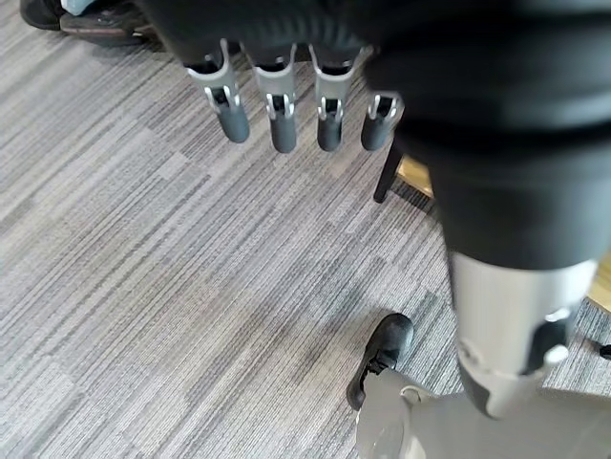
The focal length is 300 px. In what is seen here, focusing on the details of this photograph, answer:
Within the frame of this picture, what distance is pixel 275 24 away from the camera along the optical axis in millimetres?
65

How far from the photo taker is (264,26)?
6.6cm

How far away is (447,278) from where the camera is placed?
61.8 cm

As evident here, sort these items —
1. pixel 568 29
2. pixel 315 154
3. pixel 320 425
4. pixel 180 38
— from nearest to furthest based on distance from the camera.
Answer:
pixel 568 29, pixel 180 38, pixel 320 425, pixel 315 154

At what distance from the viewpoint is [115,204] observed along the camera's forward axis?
0.66 meters

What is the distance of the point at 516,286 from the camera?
0.217ft

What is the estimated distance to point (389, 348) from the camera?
543 mm

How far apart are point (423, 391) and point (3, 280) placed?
80.7cm

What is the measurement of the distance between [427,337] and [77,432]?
0.66 meters

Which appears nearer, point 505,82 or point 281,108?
point 505,82

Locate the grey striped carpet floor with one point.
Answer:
(142,267)

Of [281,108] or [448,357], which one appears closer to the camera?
[281,108]

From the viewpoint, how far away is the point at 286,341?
579 mm

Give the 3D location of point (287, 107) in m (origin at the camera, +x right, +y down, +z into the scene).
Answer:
(-0.013, -0.073, 0.155)

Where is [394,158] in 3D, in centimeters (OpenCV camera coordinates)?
(15.0, -16.3, 54.6)

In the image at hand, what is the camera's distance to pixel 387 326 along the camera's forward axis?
0.57 metres

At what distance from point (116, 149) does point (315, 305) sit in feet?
1.95

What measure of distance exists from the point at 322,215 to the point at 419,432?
0.47 m
